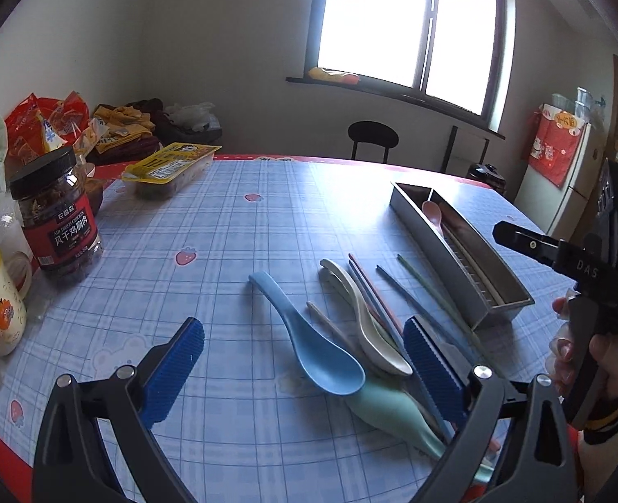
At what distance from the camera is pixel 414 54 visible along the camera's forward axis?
1.069m

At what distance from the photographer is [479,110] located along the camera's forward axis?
1326 mm

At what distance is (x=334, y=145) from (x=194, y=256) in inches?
46.23

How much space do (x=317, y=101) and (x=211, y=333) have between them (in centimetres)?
122.9

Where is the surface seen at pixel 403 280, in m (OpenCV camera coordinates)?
(0.107, 0.033, 0.270)

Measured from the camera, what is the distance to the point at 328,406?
155 millimetres

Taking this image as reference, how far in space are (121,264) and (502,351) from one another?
17.13 inches

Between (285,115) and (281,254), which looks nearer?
(281,254)

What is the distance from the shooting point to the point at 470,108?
131.8cm

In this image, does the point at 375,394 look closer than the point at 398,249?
Yes

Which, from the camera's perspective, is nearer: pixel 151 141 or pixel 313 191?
pixel 313 191

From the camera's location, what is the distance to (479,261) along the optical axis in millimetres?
300

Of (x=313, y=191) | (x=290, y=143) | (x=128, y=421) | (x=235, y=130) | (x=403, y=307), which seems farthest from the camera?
(x=290, y=143)

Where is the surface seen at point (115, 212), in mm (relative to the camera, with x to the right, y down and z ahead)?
(-309, -62, 311)

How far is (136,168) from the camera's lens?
331 millimetres

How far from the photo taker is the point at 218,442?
0.122 meters

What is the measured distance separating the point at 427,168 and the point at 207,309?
159.2 cm

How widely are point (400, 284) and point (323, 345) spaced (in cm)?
12.0

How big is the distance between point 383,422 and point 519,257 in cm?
41.8

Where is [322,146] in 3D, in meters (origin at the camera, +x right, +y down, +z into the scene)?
(0.075, -0.553, 1.250)

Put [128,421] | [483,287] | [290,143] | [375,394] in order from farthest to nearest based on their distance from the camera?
[290,143] > [483,287] > [375,394] > [128,421]

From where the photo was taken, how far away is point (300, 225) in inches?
13.19

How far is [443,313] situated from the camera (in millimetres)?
236
